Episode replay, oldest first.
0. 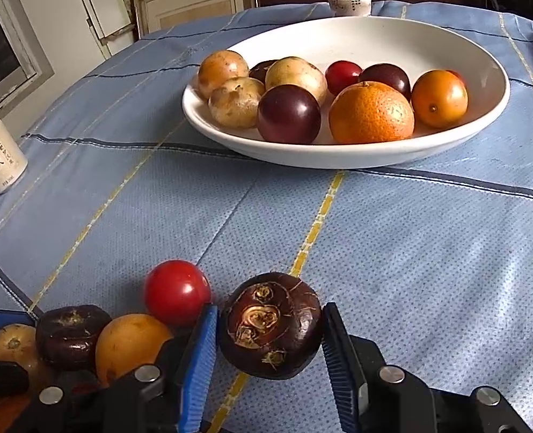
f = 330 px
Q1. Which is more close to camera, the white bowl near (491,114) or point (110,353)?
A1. Point (110,353).

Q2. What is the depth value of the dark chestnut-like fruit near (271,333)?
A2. 0.11 m.

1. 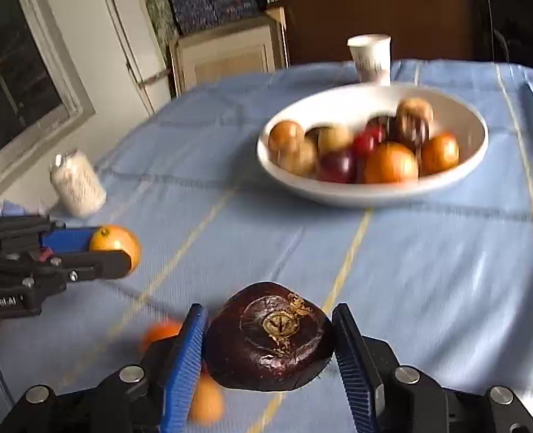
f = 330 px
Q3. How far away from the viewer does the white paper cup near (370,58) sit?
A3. 0.47 m.

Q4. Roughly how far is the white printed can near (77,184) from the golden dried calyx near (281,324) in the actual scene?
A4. 0.41 m.

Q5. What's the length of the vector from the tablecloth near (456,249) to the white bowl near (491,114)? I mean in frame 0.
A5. 0.08 m.

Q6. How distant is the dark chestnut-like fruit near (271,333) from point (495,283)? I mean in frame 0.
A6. 0.11 m.

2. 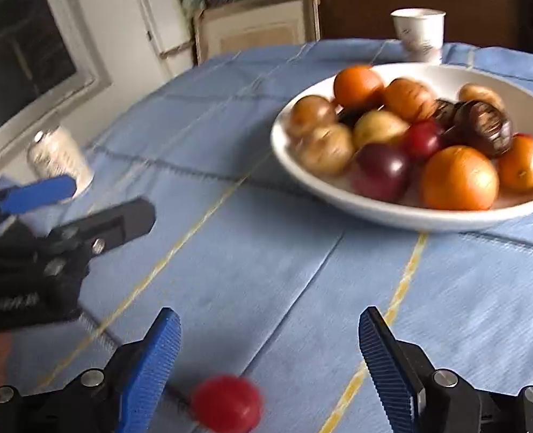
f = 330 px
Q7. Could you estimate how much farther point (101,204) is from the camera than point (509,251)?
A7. 0.17 m.

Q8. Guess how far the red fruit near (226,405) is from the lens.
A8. 0.12 m.

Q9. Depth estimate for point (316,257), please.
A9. 0.20 m.

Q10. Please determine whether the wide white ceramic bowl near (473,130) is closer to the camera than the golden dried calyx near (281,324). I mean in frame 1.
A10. No.

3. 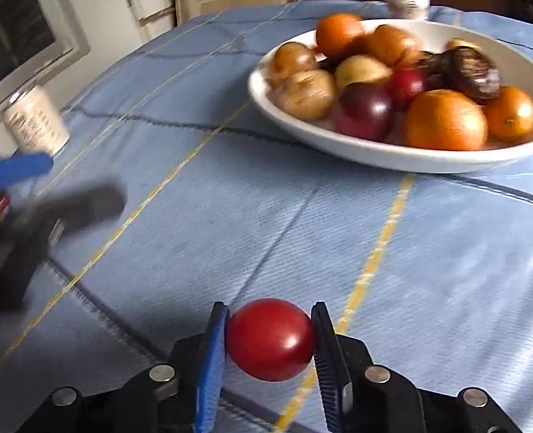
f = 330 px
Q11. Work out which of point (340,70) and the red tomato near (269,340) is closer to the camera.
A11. The red tomato near (269,340).

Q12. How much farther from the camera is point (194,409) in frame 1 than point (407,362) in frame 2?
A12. 0.09 m.

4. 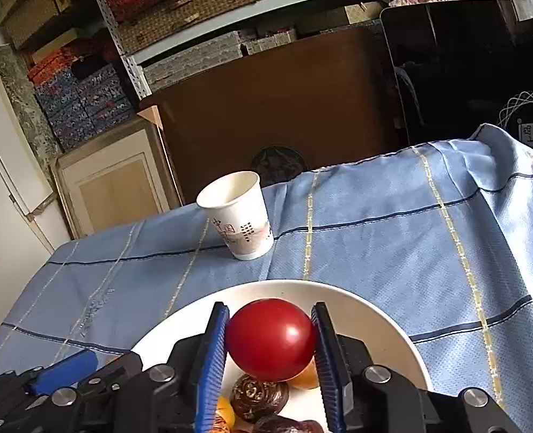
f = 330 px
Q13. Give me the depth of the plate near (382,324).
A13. 0.21 m.

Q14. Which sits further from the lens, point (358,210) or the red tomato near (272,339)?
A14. Point (358,210).

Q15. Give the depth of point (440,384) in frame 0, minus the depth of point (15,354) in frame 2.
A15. -0.09 m.

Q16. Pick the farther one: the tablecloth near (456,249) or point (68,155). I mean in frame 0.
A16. Point (68,155).

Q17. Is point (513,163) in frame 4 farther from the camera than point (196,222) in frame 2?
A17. Yes.

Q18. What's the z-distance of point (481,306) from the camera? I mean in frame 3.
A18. 0.13 m.

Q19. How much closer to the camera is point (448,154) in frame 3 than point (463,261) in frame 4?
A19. 0.13 m.

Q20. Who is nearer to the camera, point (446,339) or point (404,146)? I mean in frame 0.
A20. Point (446,339).

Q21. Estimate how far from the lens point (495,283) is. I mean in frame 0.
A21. 0.12 m.

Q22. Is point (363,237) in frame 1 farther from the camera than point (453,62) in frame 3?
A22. Yes.

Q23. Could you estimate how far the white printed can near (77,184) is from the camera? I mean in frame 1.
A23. 0.41 m.

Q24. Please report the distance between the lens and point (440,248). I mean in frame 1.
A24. 0.23 m.

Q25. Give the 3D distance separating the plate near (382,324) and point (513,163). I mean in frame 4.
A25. 0.28 m.

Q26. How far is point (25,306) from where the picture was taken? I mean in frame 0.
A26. 0.18 m.

